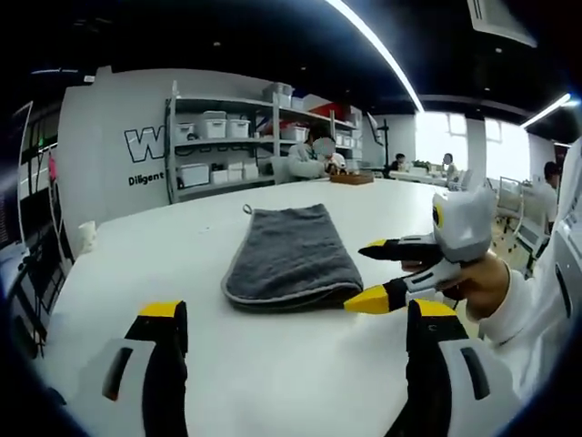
What depth would a depth sensor at the camera report for the white table at (182, 264) (m)? 0.34 meters.
What depth would a depth sensor at the camera report for the wooden tray at (352, 177) (m)? 1.42 meters.
What depth would a depth sensor at the camera report for the spot at pixel (362, 158) (m)? 5.59 meters.
What depth would a depth sensor at the camera report for the folded grey towel at (291, 259) (m)? 0.31 meters.
What depth would a depth sensor at the camera report for the spot at pixel (436, 261) (m)? 0.19 meters.
What depth would a depth sensor at the camera report for the spot at pixel (393, 329) (m)? 0.18 meters.
Compute the norm of the vector from the spot at pixel (362, 158) to the folded grey towel at (291, 259). Use m. 6.01 meters.
Which one is farther, camera-wise: the spot at pixel (378, 224) or the spot at pixel (282, 345)? The spot at pixel (378, 224).
